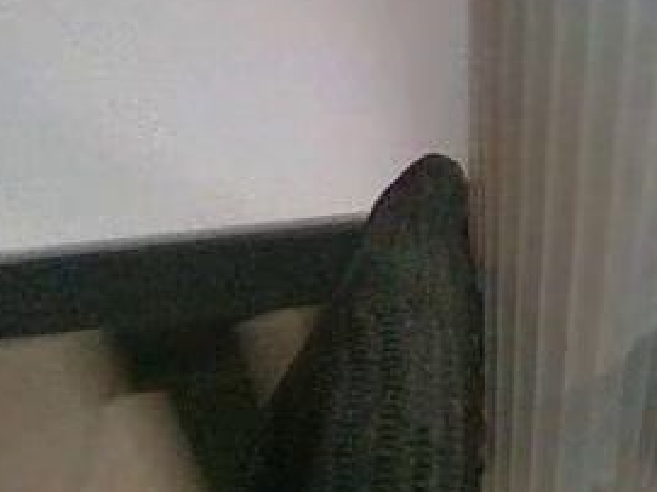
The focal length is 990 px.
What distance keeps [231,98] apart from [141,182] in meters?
0.028

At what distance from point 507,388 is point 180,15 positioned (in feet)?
0.545

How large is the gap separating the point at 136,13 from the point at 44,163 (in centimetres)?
5.9

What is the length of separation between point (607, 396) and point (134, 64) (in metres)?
0.158

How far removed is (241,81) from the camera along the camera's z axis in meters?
0.199

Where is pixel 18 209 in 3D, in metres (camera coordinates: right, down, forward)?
(-0.053, -0.007, 0.180)

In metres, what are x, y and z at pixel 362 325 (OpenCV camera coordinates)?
(0.002, 0.006, 0.071)

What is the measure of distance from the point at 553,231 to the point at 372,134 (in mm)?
107

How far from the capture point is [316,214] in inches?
6.32

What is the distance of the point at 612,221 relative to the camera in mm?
67

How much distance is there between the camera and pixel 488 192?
74 millimetres

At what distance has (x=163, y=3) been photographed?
0.235 meters

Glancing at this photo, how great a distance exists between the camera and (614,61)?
0.061 meters

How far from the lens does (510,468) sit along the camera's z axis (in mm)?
90

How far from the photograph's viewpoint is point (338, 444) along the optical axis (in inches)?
2.49

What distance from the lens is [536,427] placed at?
0.084 metres

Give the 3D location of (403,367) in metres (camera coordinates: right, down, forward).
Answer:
(0.005, 0.008, 0.068)

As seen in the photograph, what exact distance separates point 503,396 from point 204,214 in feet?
0.301
